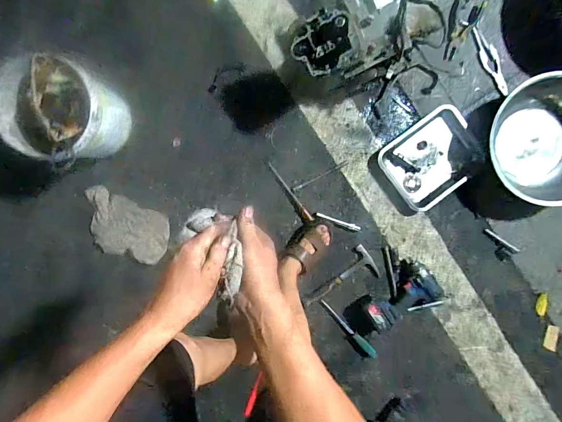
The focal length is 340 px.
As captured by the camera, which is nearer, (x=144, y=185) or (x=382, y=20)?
(x=382, y=20)

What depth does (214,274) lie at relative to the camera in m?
0.399

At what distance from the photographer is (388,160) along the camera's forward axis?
1092mm

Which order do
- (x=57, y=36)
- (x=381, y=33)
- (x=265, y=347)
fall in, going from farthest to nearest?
(x=57, y=36), (x=381, y=33), (x=265, y=347)

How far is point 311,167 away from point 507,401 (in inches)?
40.48

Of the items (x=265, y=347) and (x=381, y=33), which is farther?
(x=381, y=33)

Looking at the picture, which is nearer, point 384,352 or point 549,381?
point 384,352

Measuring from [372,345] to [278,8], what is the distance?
1.129 m

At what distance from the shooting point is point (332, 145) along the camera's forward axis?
1094 millimetres

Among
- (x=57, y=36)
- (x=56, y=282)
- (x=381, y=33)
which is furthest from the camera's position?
(x=56, y=282)

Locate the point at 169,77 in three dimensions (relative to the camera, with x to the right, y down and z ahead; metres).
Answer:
(-0.357, -0.430, 1.095)

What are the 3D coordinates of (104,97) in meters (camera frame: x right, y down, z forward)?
(-0.464, -0.300, 0.900)

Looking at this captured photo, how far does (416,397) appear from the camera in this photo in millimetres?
1170

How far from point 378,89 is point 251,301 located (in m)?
0.890

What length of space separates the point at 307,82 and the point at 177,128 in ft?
1.462

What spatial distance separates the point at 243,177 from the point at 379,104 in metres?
0.498

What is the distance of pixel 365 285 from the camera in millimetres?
1131

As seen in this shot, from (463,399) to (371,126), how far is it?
99.2 cm

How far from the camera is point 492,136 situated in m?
1.016

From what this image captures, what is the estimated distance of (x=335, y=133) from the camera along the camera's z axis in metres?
1.087

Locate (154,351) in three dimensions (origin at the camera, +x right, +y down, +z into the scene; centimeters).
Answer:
(-13.3, 14.7, 36.3)

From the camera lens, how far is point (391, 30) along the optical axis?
843 mm

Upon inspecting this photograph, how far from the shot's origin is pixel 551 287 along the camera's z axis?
1089mm
